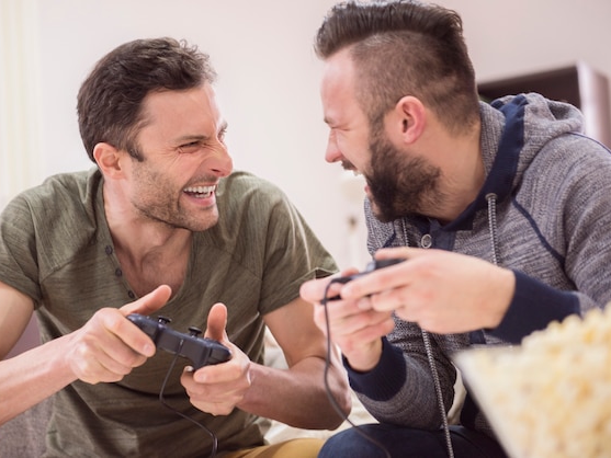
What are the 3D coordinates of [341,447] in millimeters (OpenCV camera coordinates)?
(54, 327, 1306)

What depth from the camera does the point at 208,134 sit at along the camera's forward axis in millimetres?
1737

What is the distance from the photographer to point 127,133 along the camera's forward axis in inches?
68.9

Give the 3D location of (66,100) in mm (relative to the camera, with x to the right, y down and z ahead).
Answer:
(-829, -447, 3023)

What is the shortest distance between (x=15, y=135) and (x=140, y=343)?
1.90 metres

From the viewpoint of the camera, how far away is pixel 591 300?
3.62 ft

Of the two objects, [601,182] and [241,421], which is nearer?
[601,182]

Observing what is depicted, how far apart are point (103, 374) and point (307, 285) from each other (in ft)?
1.41

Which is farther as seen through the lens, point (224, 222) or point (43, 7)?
point (43, 7)

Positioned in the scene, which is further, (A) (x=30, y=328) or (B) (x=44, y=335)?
(A) (x=30, y=328)

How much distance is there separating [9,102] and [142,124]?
1.40 metres

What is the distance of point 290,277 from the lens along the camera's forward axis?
172 centimetres

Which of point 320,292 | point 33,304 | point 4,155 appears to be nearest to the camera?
point 320,292

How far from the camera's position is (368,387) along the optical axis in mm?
1292

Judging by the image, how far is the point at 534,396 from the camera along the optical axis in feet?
2.07

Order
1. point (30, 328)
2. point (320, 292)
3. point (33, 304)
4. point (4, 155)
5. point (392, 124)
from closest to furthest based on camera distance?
point (320, 292)
point (392, 124)
point (33, 304)
point (30, 328)
point (4, 155)

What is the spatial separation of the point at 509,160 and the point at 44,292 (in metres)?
0.92

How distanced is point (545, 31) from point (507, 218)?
7.28ft

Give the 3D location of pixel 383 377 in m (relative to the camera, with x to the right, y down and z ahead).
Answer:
(0.11, 0.22, 1.29)

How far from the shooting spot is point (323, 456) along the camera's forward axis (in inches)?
53.3

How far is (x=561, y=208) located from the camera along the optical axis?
124 centimetres

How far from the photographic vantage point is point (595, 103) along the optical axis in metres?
3.07

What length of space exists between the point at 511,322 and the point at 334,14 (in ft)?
2.24
